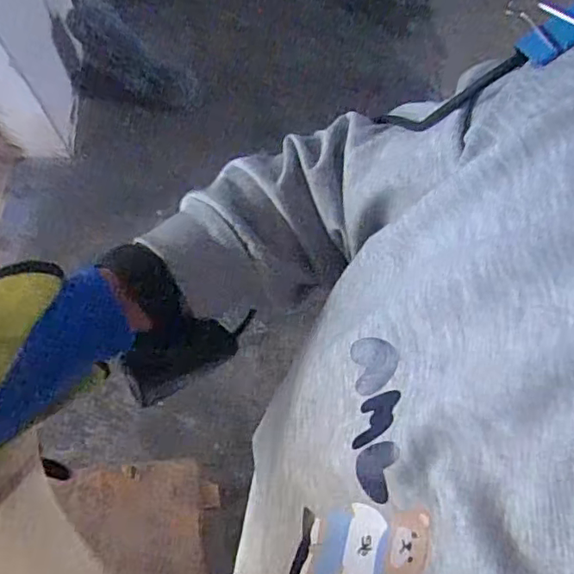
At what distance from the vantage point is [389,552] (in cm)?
21.8

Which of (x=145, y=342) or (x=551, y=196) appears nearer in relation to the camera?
(x=551, y=196)

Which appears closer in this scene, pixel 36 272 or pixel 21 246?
pixel 36 272

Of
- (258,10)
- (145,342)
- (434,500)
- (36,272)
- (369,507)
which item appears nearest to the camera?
(434,500)

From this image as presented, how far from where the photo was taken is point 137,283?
333 millimetres

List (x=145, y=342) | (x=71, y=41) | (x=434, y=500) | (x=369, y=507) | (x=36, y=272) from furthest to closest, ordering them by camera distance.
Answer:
(x=71, y=41) > (x=145, y=342) > (x=36, y=272) > (x=369, y=507) > (x=434, y=500)

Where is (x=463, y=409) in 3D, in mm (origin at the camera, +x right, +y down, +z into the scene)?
(64, 44, 202)

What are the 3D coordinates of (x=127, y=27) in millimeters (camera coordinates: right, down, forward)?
(-406, -666, 1528)

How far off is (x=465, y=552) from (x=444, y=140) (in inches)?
7.22

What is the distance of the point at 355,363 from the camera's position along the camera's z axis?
10.41 inches

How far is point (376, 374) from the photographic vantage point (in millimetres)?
253

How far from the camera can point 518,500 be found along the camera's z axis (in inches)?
7.23

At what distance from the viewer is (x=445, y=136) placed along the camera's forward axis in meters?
0.28

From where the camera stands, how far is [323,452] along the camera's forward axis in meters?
0.26

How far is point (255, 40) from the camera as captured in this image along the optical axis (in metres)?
1.39

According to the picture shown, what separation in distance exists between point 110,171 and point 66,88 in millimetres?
216

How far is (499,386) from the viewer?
19.6 centimetres

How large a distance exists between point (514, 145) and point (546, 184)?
22 millimetres

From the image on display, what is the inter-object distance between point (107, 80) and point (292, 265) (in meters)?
1.37

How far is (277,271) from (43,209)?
129.7 centimetres

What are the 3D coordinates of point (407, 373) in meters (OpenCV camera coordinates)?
(0.051, 0.037, 0.241)

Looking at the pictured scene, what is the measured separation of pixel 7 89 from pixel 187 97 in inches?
17.51

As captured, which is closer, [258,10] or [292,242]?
[292,242]
